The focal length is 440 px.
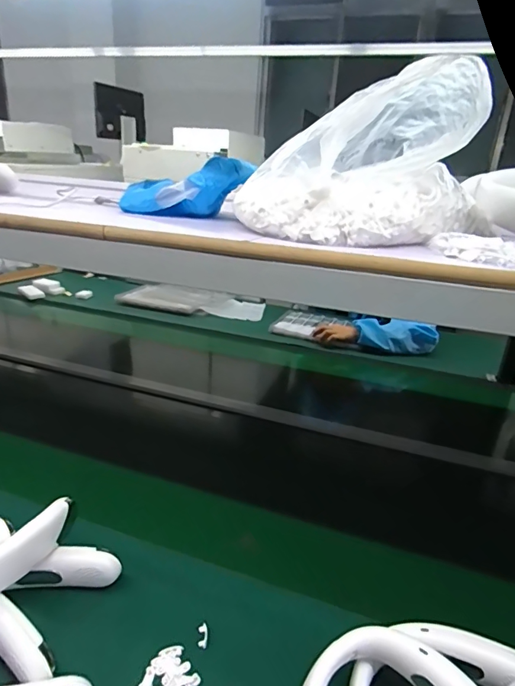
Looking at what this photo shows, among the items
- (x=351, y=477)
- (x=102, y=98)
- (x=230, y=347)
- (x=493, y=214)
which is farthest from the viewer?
(x=102, y=98)

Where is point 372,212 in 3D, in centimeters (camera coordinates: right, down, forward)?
(12.2, -13.9, 46.5)

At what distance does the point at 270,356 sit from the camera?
64.59 inches

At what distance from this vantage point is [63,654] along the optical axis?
498 millimetres

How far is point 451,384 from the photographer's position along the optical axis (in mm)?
1387

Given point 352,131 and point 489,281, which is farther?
point 352,131

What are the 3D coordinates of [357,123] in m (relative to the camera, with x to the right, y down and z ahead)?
(0.108, -0.238, 0.476)

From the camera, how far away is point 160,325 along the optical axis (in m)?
1.77

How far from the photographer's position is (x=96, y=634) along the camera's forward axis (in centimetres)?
52.7

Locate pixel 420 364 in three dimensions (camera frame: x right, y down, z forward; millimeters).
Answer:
(532, 70, 1434)

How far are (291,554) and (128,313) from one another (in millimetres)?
1339

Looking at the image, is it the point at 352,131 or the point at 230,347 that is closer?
the point at 352,131

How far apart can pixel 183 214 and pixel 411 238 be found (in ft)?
1.14

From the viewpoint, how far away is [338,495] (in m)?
2.13

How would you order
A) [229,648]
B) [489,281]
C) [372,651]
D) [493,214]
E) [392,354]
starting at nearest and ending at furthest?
[489,281] → [372,651] → [229,648] → [493,214] → [392,354]

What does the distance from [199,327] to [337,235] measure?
130.4cm

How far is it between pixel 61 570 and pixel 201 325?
1210 mm

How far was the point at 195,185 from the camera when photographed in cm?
63.2

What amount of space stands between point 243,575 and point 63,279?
182.9 centimetres

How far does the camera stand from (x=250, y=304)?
76.00 inches

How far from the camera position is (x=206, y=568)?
0.63m

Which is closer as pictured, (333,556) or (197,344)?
(333,556)

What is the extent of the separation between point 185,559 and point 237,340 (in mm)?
1092
